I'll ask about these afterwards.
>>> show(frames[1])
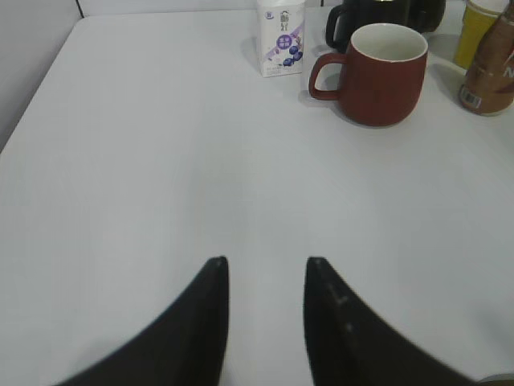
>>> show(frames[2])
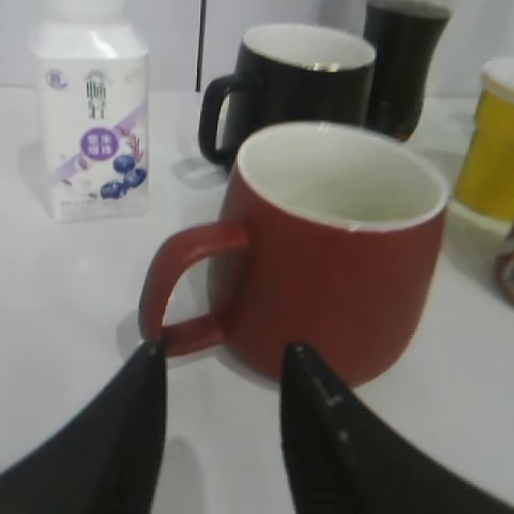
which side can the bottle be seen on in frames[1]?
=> right
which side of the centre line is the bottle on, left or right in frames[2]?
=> left
